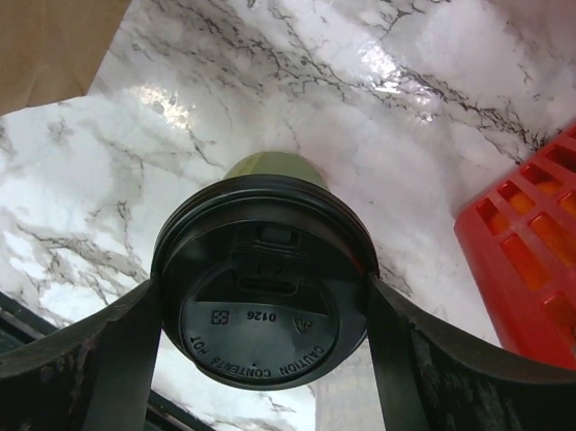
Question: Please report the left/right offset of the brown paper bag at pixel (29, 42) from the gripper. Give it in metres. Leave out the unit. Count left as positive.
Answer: 0.099

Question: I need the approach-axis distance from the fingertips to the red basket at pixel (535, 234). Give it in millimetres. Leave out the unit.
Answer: 29

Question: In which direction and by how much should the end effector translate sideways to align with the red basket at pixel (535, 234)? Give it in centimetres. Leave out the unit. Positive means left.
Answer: -11.5

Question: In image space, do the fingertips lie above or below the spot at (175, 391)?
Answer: above

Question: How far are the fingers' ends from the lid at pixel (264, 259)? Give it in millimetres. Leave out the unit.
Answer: 19

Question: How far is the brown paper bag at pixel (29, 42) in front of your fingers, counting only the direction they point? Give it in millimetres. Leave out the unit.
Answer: 89

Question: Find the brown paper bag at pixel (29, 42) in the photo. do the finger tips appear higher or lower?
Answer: lower

